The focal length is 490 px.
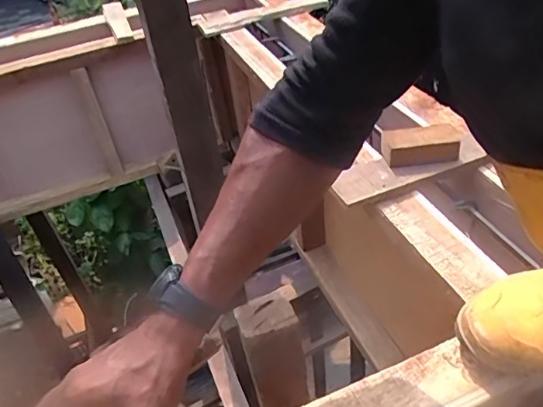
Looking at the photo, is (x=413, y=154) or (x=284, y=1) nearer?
(x=413, y=154)

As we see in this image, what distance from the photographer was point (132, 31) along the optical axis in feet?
4.40

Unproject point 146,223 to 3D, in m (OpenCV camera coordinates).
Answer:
(-0.628, 0.100, 2.495)

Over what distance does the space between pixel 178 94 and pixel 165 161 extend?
694mm

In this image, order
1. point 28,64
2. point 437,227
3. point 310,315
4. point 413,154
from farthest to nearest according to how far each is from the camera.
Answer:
1. point 28,64
2. point 310,315
3. point 413,154
4. point 437,227

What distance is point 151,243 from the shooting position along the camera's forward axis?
242.9 centimetres

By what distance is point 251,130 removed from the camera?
396 mm

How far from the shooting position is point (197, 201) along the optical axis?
0.92m

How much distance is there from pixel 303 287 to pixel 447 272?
0.53 meters

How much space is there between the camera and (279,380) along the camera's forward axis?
2.039ft

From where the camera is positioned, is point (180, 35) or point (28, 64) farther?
point (28, 64)

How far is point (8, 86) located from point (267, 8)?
2.279ft

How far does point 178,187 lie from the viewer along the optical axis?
1.40 meters

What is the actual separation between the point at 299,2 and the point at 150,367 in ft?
3.81

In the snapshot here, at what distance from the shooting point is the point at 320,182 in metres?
0.41

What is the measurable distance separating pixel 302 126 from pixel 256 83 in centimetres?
73.2

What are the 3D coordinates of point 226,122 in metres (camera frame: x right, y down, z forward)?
(-0.134, -0.240, 1.463)

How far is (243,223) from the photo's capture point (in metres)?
0.38

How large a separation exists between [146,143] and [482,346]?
45.99 inches

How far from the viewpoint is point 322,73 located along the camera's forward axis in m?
0.37

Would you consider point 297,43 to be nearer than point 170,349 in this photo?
No

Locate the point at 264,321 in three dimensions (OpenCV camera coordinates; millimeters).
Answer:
(-7, 132, 556)

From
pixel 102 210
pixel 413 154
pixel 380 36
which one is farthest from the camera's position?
pixel 102 210
